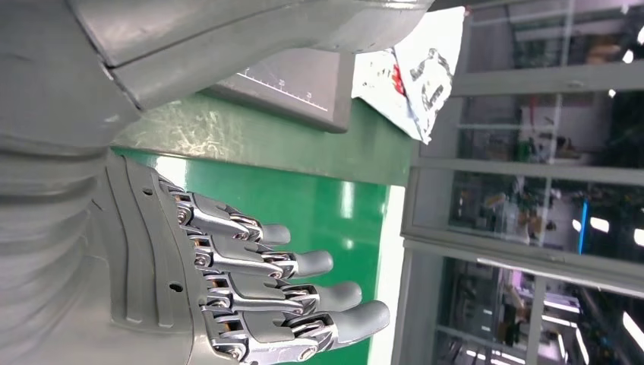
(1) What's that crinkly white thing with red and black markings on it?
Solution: It looks like a white plastic mailing bag or parcel.
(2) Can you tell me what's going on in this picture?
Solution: A grey robotic hand with jointed metal fingers reaches over a green surface near a few items, with glass windows looking into a lit indoor space beyond.
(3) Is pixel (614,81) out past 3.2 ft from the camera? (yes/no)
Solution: yes
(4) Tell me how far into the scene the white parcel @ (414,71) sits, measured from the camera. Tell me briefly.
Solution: 1.7 ft.
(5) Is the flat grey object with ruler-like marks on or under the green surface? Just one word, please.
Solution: On
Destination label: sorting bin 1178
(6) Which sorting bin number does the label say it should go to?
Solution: It should go to sorting bin 1178.
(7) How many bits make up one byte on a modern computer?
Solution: Eight bits
